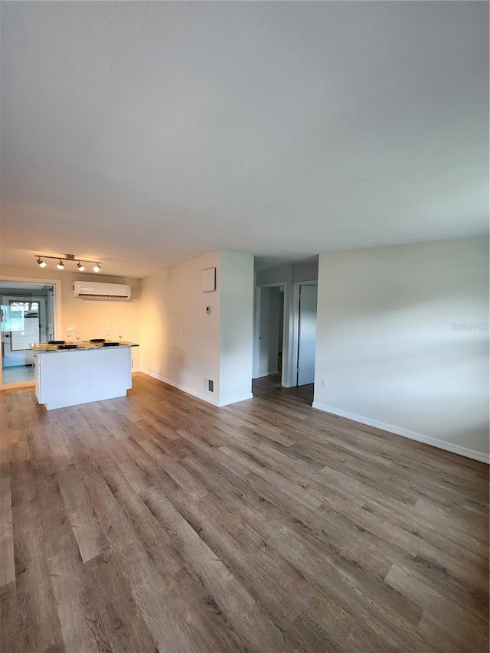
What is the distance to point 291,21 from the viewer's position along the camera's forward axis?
2.77 ft

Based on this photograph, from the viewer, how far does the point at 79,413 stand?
12.8ft

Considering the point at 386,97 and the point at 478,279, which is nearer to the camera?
the point at 386,97

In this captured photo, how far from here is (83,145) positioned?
58.1 inches

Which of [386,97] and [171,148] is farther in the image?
[171,148]

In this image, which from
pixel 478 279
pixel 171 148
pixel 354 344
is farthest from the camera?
pixel 354 344

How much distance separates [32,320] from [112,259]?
2.54 m

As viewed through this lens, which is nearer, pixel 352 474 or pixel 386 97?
pixel 386 97

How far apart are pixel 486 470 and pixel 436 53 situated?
3512 millimetres

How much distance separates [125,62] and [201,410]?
3844 millimetres

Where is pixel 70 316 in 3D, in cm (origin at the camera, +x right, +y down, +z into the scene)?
(-390, -22, 578)

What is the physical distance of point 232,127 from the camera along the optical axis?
1321mm

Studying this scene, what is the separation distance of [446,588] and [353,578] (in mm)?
524

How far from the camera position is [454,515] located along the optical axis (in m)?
2.04

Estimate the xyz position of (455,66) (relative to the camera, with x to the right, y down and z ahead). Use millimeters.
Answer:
(793, -980, 979)

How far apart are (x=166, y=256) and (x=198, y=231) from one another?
1.50 meters

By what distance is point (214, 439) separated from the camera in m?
3.15

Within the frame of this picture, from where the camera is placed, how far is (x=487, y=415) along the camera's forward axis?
9.36ft

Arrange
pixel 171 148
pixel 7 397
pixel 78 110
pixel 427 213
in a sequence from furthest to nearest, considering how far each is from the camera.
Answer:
1. pixel 7 397
2. pixel 427 213
3. pixel 171 148
4. pixel 78 110

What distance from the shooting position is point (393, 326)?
3.45 meters

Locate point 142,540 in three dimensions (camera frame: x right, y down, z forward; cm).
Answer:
(-69, 143, 174)

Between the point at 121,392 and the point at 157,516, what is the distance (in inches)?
127

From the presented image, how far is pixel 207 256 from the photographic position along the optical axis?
13.9 feet
